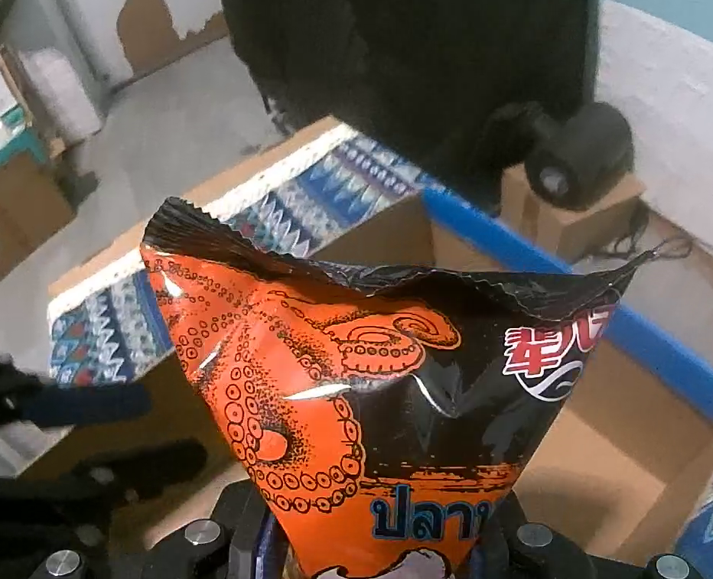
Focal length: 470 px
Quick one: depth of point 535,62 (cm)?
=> Close to 68.9 centimeters.
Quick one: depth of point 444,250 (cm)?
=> Close to 30.9 centimeters.
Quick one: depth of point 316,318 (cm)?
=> Close to 7.9 centimeters.
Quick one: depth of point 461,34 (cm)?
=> Close to 59.5 centimeters.
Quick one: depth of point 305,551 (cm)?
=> Close to 7.3 centimeters.
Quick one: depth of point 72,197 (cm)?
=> Close to 141.3 centimeters.
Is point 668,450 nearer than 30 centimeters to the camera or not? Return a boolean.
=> true
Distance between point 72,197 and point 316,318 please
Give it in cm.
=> It's about 168.9 centimeters.
